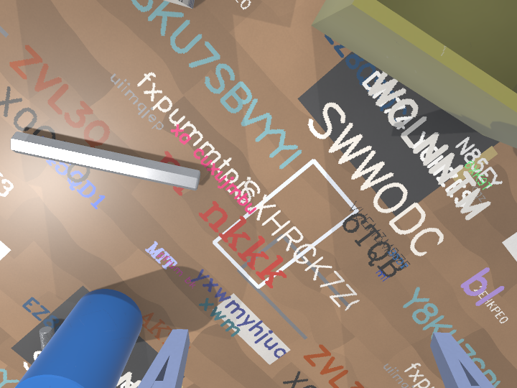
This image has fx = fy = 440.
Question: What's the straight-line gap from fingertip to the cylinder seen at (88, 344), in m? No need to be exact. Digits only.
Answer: 0.12

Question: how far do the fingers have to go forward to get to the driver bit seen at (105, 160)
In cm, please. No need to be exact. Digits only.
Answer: 10

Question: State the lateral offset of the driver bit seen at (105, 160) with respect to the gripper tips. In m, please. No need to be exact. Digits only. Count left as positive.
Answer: +0.08

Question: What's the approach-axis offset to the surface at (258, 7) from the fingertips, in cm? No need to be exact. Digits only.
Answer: 12

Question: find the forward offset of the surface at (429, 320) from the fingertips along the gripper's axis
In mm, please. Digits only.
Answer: 90

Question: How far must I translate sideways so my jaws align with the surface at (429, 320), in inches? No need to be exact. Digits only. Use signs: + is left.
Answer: -3

